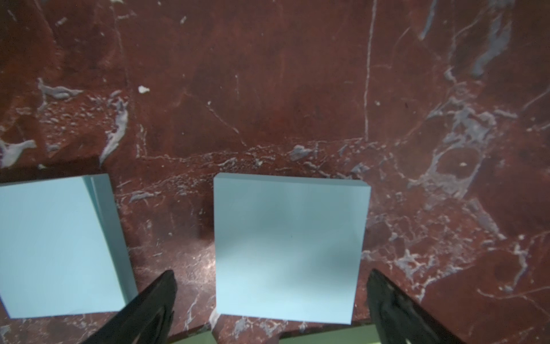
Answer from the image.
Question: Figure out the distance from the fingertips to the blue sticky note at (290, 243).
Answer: 1.8 cm

